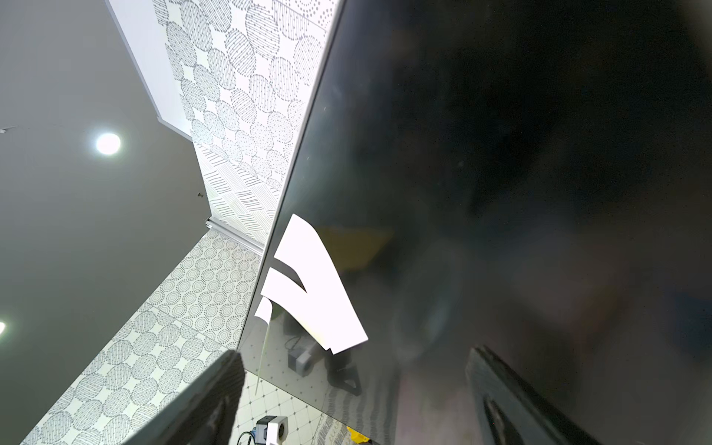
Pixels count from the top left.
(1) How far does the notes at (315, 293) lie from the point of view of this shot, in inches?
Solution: 7
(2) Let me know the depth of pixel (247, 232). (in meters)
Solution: 0.99
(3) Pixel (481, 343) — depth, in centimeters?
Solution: 16
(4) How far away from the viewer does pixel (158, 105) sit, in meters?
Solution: 0.82
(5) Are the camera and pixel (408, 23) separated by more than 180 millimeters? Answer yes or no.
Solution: no
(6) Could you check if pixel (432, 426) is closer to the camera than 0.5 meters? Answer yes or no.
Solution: yes
